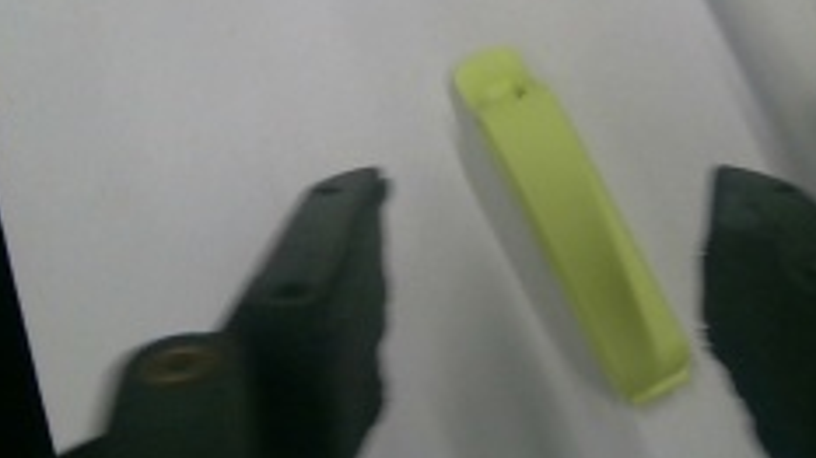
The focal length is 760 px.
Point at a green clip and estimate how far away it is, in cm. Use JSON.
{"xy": [579, 229], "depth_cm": 12.8}
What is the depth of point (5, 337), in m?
0.184
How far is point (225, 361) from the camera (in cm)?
6.6
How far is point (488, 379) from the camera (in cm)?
13.2
